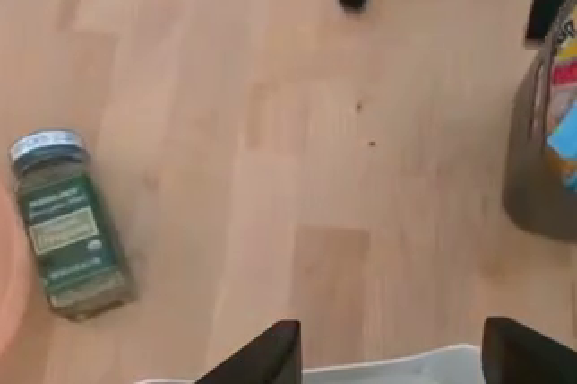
The gap from the gripper tips to the jar at pixel 81,259 is around two hundred fifty-eight millimetres.
